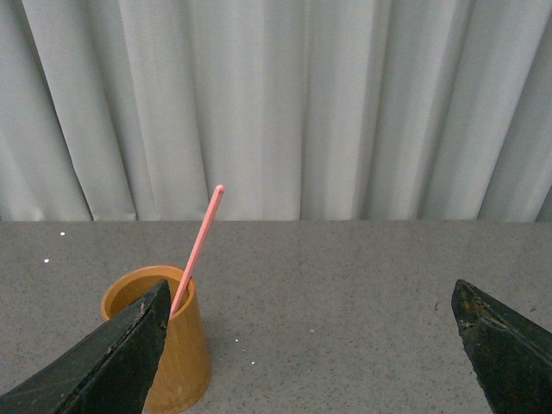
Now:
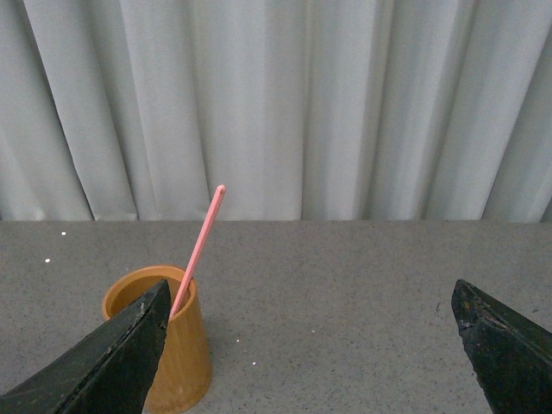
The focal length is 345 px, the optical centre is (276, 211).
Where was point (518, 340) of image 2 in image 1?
on the gripper
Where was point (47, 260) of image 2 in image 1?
[46, 261]
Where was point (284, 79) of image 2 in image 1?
[282, 80]
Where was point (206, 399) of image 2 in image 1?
[205, 399]
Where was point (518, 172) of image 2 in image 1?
[516, 171]
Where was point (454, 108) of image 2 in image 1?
[453, 108]
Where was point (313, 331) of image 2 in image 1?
[312, 331]
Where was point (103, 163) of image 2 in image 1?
[101, 163]
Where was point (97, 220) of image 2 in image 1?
[96, 220]
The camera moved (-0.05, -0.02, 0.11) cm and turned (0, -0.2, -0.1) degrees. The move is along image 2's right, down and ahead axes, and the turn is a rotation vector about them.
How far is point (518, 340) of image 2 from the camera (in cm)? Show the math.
Same point in image 1: it moves with the camera, so can't triangulate
Depth by eye ≈ 7.5 cm
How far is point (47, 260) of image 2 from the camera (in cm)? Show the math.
Same point in image 1: (46, 261)
Lens distortion: small
Without the rotation = (46, 261) rotated by (0, 0.2, 0.1) degrees = (48, 260)
Parallax in x = 48 - 47 = 1 px, too small to triangulate
Depth by eye ≈ 55.0 cm
